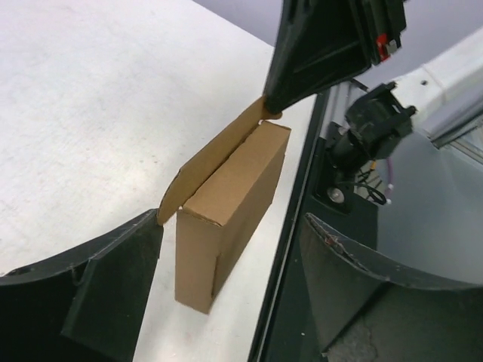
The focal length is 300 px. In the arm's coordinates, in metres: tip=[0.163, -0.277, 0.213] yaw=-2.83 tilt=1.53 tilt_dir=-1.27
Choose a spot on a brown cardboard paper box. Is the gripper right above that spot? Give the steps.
Brown cardboard paper box: at (220, 194)
Going straight down, the gripper lands at: (225, 225)
Error right in the image ≈ -0.003 m
Error up in the image ≈ 0.021 m
Image right, in the arm's axes = (cos(yaw), sin(yaw)) = (cos(-2.83), sin(-2.83)) = (-0.952, -0.307)
Image up, in the arm's axes = (-sin(yaw), cos(yaw)) = (0.307, -0.952)
Move = error right × image right + error up × image up = -0.003 × (-0.952, -0.307) + 0.021 × (0.307, -0.952) = (0.009, -0.019) m
New position = tip + move = (0.163, -0.277) + (0.009, -0.019) = (0.172, -0.296) m
Length of the move = √(0.009² + (-0.019)²) = 0.021 m
Lined up (within 0.02 m)? 0.021 ≥ 0.02, so no
